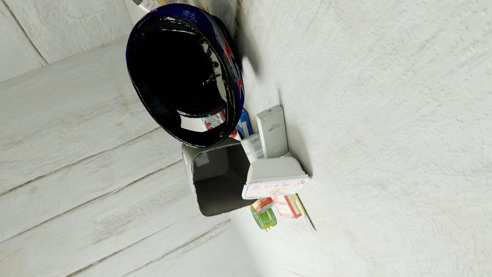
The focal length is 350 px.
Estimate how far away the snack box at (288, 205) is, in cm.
97.9
